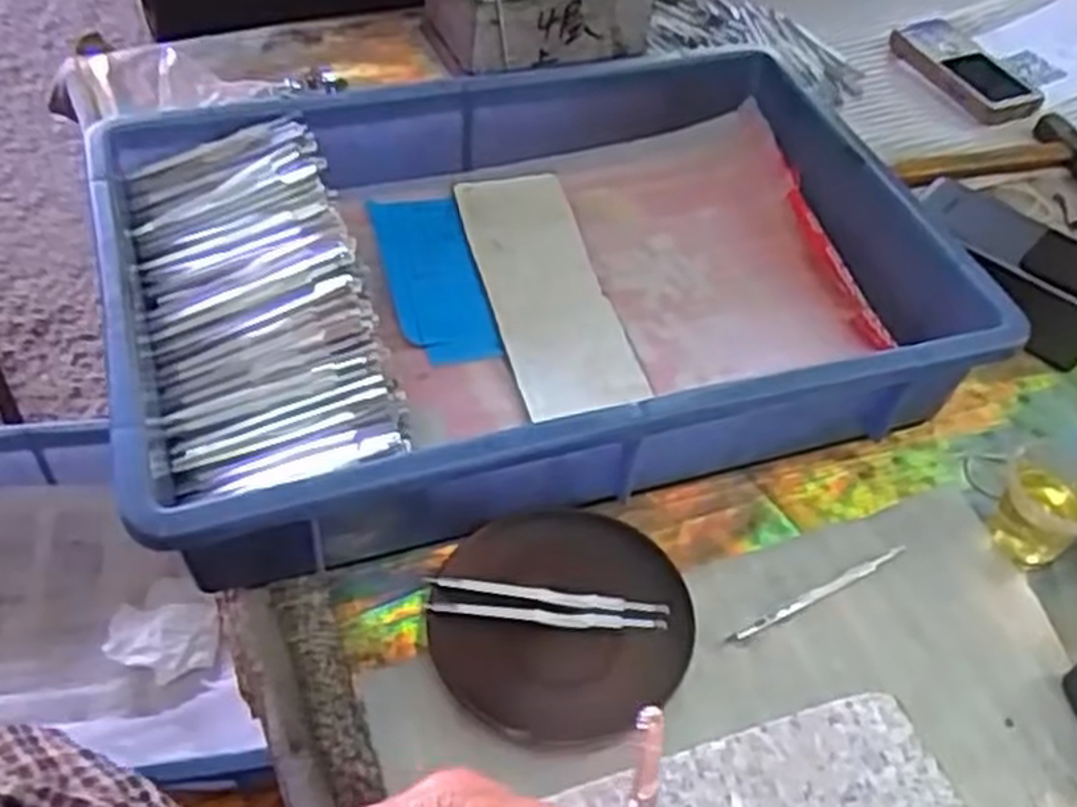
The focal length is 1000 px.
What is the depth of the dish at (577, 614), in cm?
44.3
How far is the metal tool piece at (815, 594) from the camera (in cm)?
46.3
